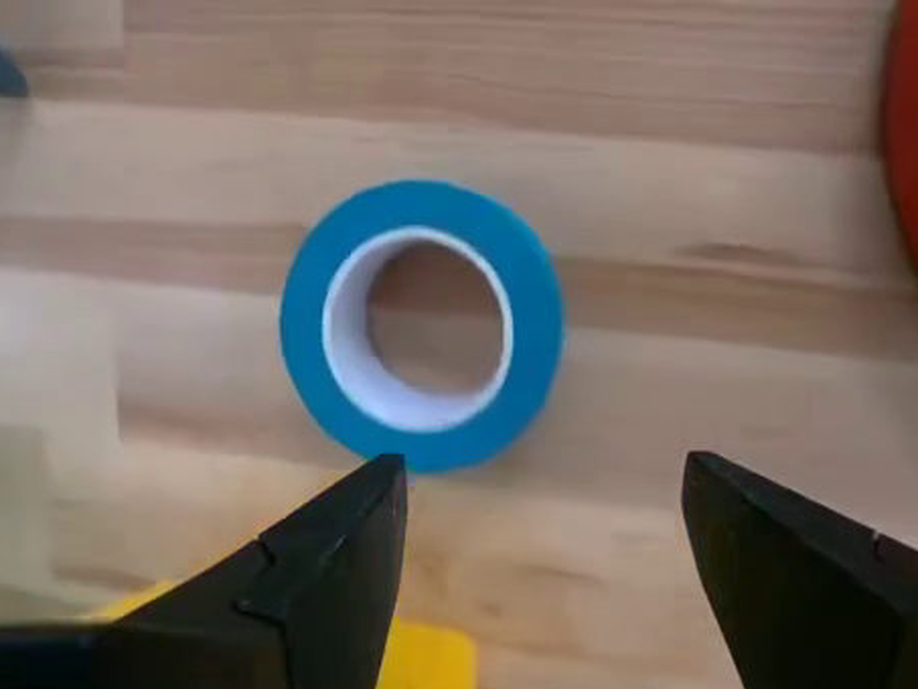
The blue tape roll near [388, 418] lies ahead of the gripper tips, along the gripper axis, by 4 centimetres.
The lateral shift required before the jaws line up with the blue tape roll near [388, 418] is 3 centimetres left.
